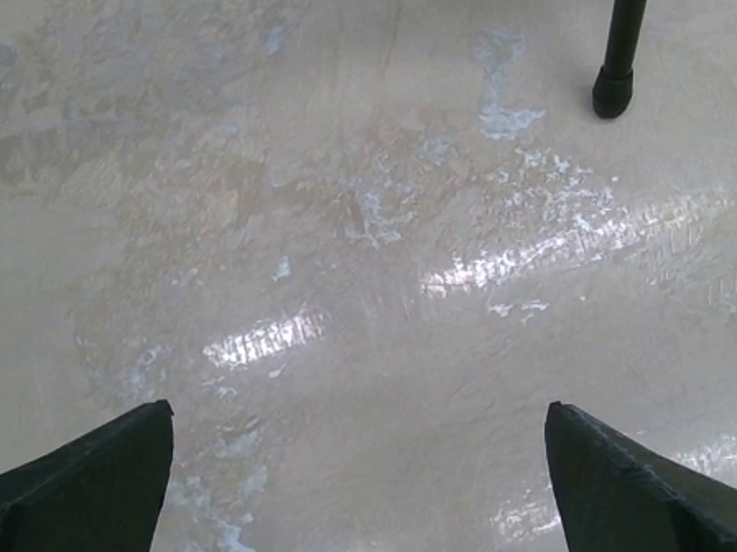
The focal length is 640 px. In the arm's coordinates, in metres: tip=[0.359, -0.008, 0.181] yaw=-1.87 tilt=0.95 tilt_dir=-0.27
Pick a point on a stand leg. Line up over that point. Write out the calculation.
Stand leg: pixel (616, 84)
Where the gripper would land: (384, 394)
Error right in the image ≈ 0.110 m
Error up in the image ≈ 0.146 m
Image right, in the arm's axes = (cos(yaw), sin(yaw)) = (cos(-1.87), sin(-1.87)) = (-0.295, -0.956)
Image up, in the arm's axes = (-sin(yaw), cos(yaw)) = (0.956, -0.295)
Move = error right × image right + error up × image up = 0.110 × (-0.295, -0.956) + 0.146 × (0.956, -0.295) = (0.107, -0.148) m
Target = tip + move = (0.359, -0.008) + (0.107, -0.148) = (0.466, -0.156) m
Distance to move = √(0.107² + (-0.148)²) = 0.183 m
Lined up before moving (within 0.02 m)? 0.183 ≥ 0.02, so no
